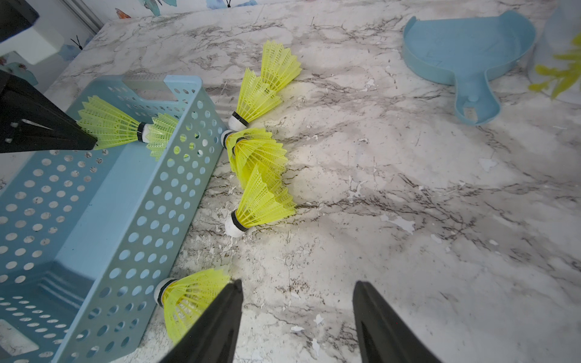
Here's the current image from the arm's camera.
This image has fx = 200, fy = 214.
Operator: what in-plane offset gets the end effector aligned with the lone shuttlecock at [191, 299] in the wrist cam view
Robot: Slide 0.095 m left and 0.089 m down.
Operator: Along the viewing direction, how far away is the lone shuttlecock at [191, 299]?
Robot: It's about 0.189 m away.
